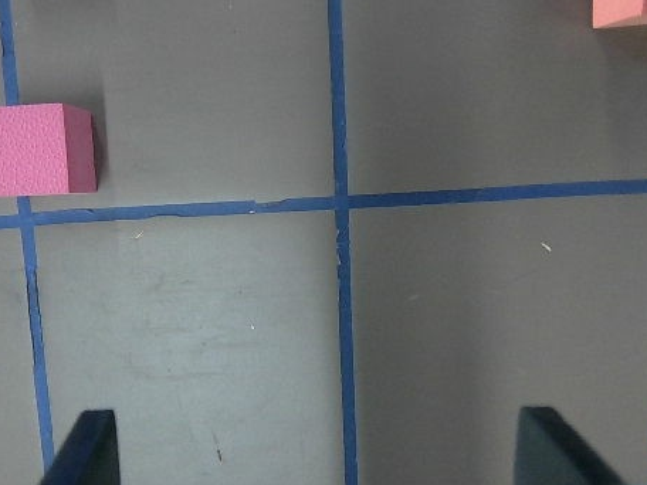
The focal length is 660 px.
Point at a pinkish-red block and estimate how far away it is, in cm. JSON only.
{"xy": [34, 146], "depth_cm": 44.1}
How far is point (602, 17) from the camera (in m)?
0.448
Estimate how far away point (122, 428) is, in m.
0.526
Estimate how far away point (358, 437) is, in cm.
51.4
